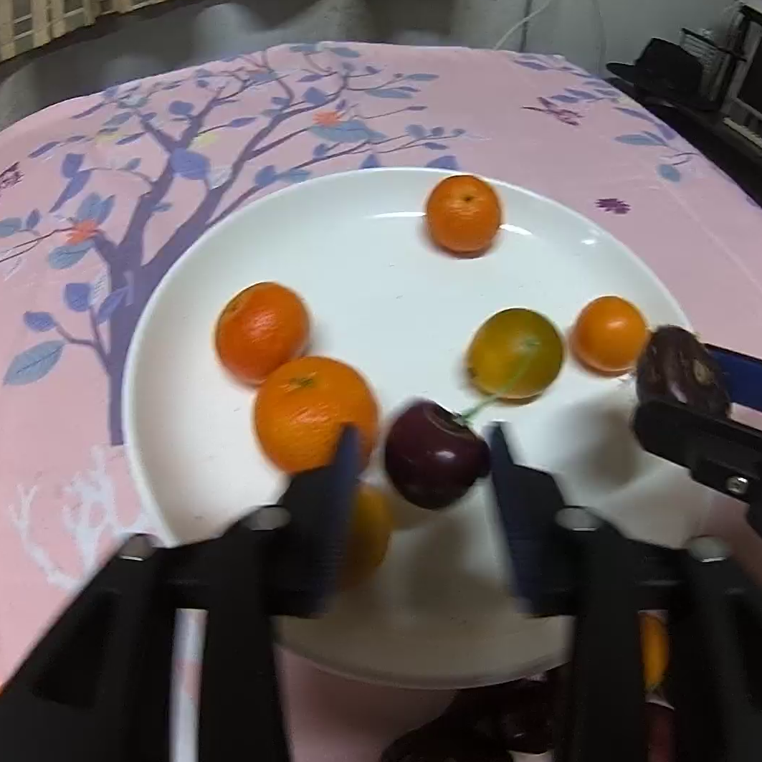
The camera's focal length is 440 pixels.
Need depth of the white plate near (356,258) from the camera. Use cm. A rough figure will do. 23cm.
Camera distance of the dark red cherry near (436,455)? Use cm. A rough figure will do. 11cm.
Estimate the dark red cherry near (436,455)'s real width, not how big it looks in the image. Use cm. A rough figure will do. 3cm.
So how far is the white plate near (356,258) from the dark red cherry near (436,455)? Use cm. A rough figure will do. 15cm.
